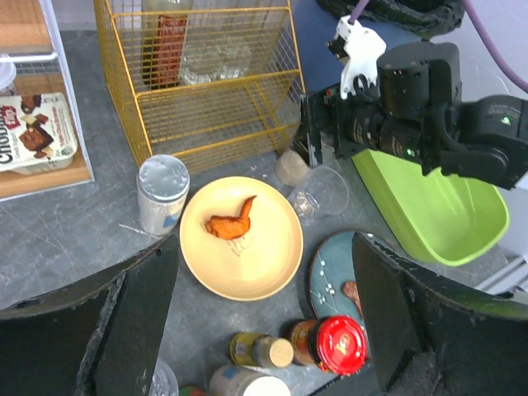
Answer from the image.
Does the jar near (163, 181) lie within pixel columns 0 to width / 2?
yes
Gripper yanks the jar sideways, camera view: which way does it go, left or right?
right
